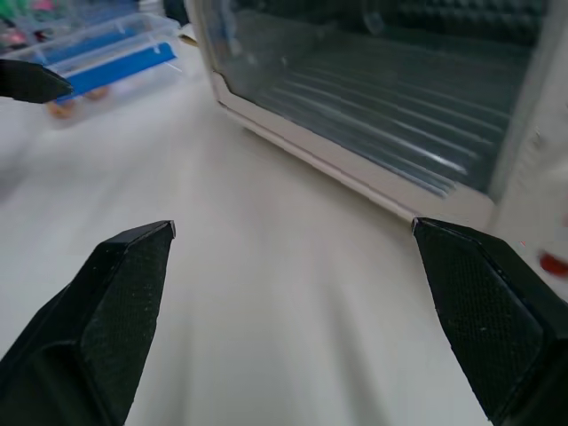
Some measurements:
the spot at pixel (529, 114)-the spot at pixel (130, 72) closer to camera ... The spot at pixel (529, 114).
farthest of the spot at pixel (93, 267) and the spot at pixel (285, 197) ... The spot at pixel (285, 197).
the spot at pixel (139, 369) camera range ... 76 millimetres.
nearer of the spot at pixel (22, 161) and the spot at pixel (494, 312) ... The spot at pixel (494, 312).
